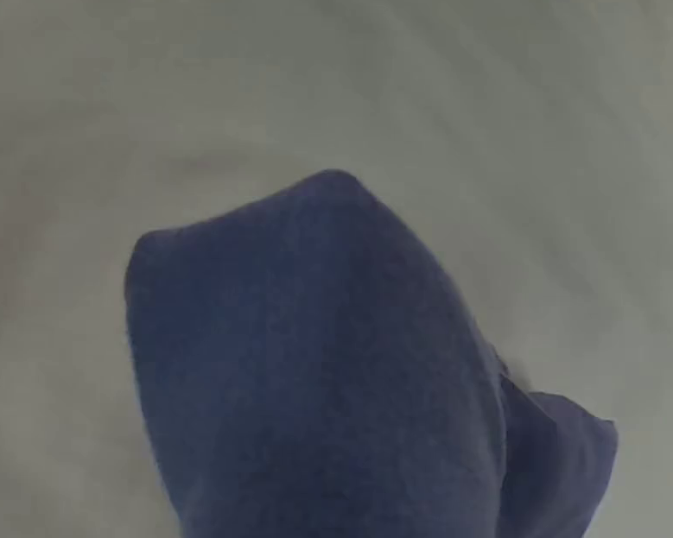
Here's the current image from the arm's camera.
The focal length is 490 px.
What's the distance to pixel (111, 183) from the camera position? A rough figure will do.

Its depth is about 20cm.

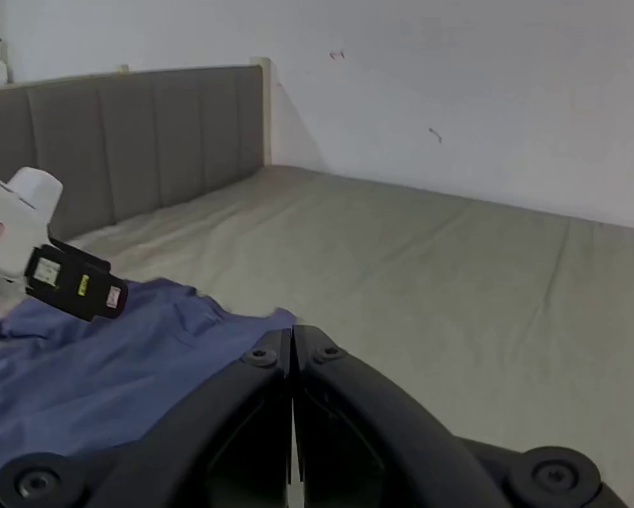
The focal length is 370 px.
What's the distance to pixel (533, 325) from the camera position? A rough figure will do.

Its depth is about 51cm.

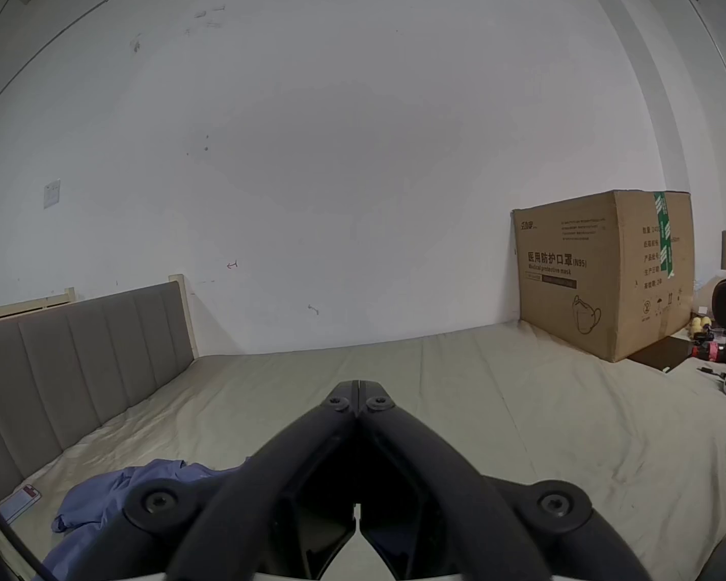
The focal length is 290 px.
What's the distance to pixel (390, 116) from the camera position? A rough figure will do.

Its depth is about 107cm.

